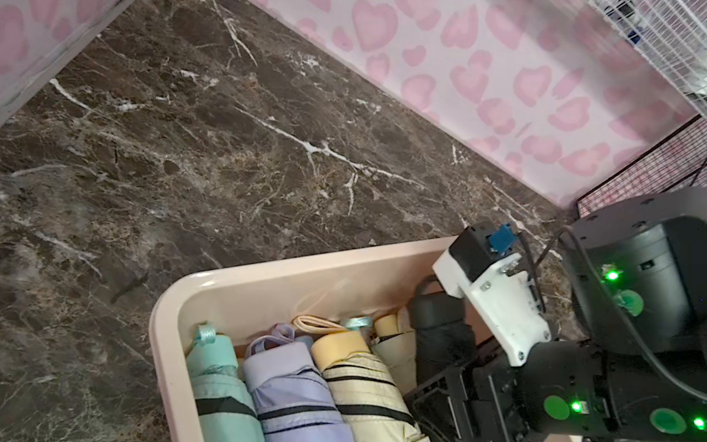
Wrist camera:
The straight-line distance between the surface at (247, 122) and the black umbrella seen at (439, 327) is 13.6 inches.
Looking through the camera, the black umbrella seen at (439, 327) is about 12.6 inches away.
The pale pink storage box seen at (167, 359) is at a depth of 8.7 inches.
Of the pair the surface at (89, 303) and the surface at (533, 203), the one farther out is the surface at (533, 203).
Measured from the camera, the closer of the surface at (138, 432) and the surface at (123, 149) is the surface at (138, 432).
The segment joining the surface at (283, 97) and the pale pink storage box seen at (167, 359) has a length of 16.8 inches.
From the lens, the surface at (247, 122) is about 21.1 inches away.
